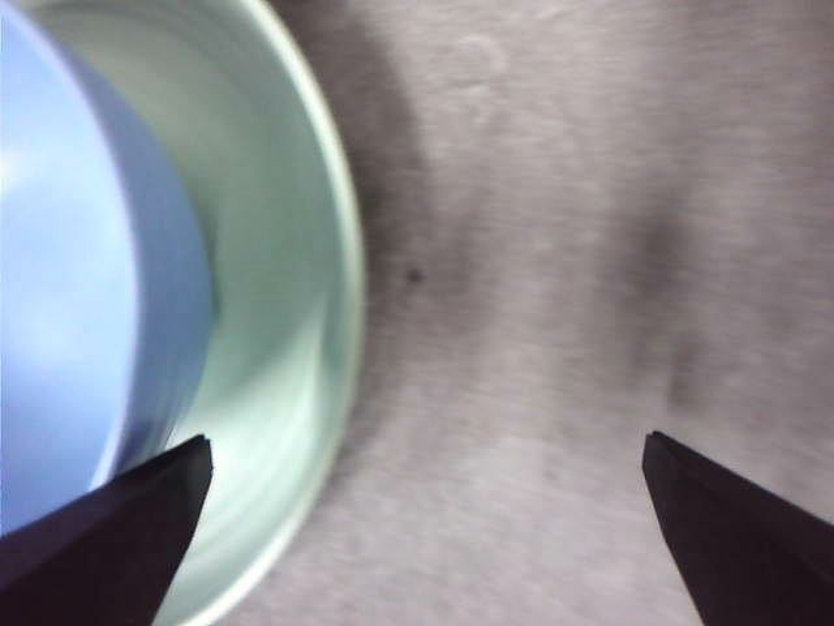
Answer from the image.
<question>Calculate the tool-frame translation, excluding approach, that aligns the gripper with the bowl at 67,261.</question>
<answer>0.101 meters left, 0.026 meters up.</answer>
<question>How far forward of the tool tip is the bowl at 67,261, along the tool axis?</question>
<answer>About 0.054 meters.</answer>
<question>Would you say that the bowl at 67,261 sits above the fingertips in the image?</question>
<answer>Yes.</answer>
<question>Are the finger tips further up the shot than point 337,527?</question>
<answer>Yes.</answer>
